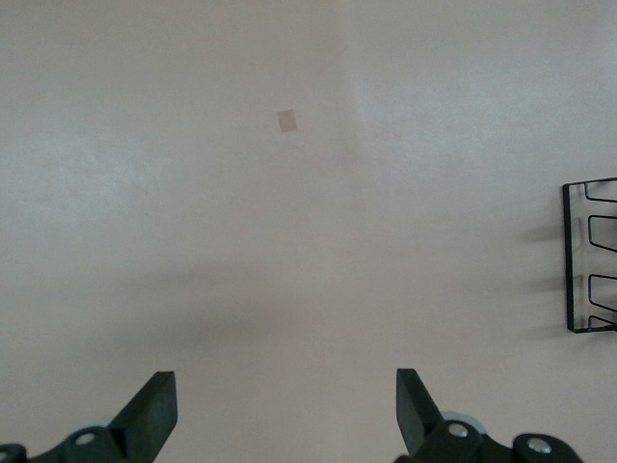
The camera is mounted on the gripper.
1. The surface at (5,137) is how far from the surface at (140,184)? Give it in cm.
21.3 cm.
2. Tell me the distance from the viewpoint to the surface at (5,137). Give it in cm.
55.4 cm.
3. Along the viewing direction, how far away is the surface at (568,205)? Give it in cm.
54.5 cm.
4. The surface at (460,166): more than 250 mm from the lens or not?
Yes.
